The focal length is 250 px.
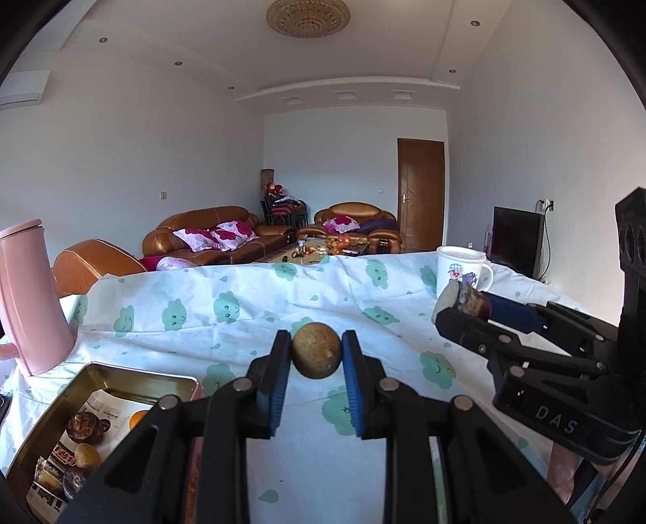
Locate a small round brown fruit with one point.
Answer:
(316,350)

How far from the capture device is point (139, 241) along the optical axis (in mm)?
2159

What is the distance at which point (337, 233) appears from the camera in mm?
3517

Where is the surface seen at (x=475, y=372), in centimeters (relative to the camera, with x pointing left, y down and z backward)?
(-18.7, 11.3, -22.9)

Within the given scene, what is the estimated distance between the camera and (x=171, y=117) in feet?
7.262

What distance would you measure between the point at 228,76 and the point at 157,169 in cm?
173.8

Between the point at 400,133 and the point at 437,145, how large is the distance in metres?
0.709

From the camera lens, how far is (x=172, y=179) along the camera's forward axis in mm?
2491

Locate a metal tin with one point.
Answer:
(53, 427)

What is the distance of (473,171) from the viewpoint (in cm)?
267.8

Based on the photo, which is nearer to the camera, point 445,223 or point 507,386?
point 507,386

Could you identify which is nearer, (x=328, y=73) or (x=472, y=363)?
(x=472, y=363)

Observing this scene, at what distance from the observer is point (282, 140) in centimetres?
431.3

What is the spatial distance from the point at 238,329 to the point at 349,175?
14.238ft

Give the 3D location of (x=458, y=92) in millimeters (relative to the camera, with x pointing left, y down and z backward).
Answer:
(-2202, -2849, -2550)

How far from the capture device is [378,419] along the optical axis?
6.7 centimetres

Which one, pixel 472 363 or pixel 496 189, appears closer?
pixel 472 363

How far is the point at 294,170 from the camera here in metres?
4.410

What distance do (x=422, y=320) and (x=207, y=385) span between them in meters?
0.315
